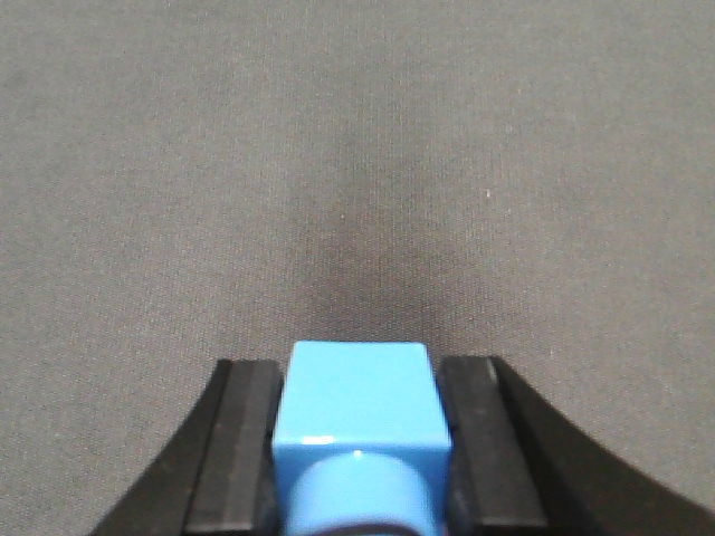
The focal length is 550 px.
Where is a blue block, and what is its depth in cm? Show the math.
Location: (363, 446)
Edges: (274, 438), (449, 438)
Apparent span = 449 - 274 = 175 px
True span ~ 2.7 cm
Distance from the camera = focal length * true span / apparent span = 550 * 2.7 / 175 = 8.5 cm
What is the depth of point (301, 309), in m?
0.30
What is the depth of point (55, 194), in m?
0.33
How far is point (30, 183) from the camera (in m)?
0.34
